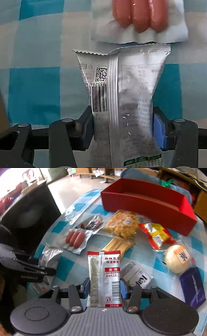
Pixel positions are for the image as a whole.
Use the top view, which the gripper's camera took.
measured distance the sausage pack at <139, 12> to the silver snack packet at <122, 87>: 8.0 centimeters
the sausage pack at <139, 12> range from camera: 17.2 centimeters
which farther the silver snack packet at <122, 87> or point <189, 144>: the silver snack packet at <122, 87>
point <25, 12> range from camera: 19.8 centimeters
